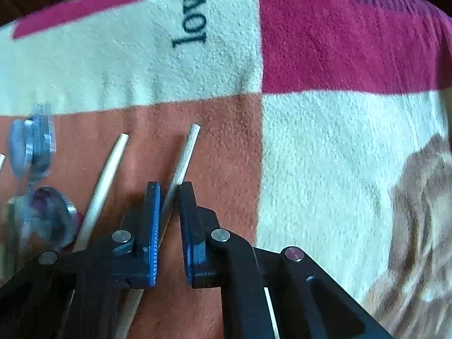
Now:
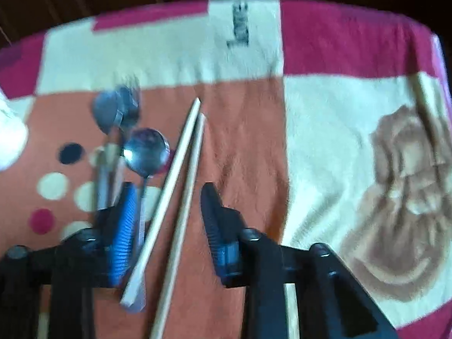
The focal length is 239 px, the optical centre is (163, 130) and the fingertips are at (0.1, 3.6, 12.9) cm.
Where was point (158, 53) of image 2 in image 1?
[80, 64]
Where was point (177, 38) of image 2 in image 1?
[103, 39]
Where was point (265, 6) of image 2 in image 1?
out of view
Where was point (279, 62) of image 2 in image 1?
[255, 72]
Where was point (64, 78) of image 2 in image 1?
out of view
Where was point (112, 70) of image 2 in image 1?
[31, 89]
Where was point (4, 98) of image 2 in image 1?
out of view
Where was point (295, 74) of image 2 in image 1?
[281, 92]
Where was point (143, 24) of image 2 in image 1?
[66, 24]
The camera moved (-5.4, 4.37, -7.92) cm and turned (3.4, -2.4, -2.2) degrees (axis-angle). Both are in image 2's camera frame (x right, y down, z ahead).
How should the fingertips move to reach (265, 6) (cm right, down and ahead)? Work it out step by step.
Same point in image 1: out of view, so can't triangulate
Depth ≈ 22.7 cm
Right of the camera ≈ 11.5 cm
Down from the camera ≈ -14.1 cm
Offset = (right, down, depth) − fingertips = (11.5, -14.1, 22.7) − (0.1, 3.6, 12.9) = (11.4, -17.7, 9.8) cm
Between the fingers? no
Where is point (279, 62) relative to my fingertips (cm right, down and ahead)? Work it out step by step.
Same point in image 1: (255, 72)
Lens distortion: too large to triangulate
Depth ≈ 22.1 cm
Right of the camera ≈ 12.0 cm
Down from the camera ≈ -7.0 cm
Offset = (right, down, depth) − fingertips = (12.0, -7.0, 22.1) − (0.1, 3.6, 12.9) = (11.9, -10.6, 9.2) cm
Between the fingers? no
